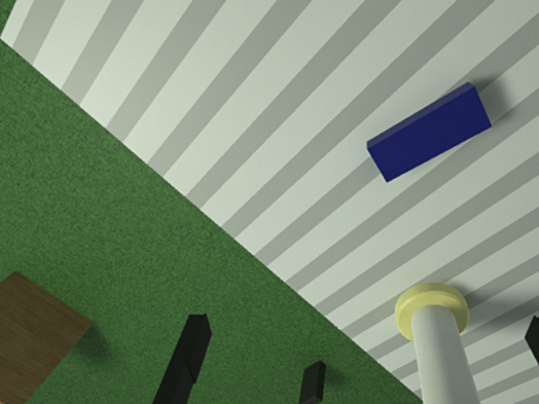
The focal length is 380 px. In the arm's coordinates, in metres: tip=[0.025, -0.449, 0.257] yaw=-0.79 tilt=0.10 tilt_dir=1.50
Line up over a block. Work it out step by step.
Block: at (429, 132)
Going straight down, the gripper lands at: (362, 109)
Error right in the image: about 0.061 m
Error up in the image: about -0.015 m
Image right, in the arm's axes = (cos(yaw), sin(yaw)) = (cos(-0.79), sin(-0.79)) = (0.704, -0.710)
Image up, in the arm's axes = (-sin(yaw), cos(yaw)) = (0.710, 0.704)
Move = error right * image right + error up * image up = 0.061 * (0.704, -0.710) + (-0.015) * (0.710, 0.704) = (0.032, -0.054) m
Target = tip + move = (0.025, -0.449) + (0.032, -0.054) = (0.057, -0.503) m
Distance to move = sqrt(0.032^2 + (-0.054)^2) = 0.063 m
Lined up already (within 0.02 m)? 0.063 >= 0.02, so no
